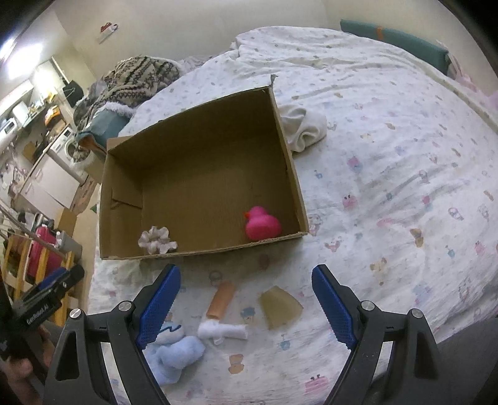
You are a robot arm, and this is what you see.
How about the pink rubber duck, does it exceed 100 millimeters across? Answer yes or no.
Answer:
No.
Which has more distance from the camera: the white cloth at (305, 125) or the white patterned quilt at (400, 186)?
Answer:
The white cloth.
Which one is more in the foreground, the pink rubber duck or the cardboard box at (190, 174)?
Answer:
The pink rubber duck.
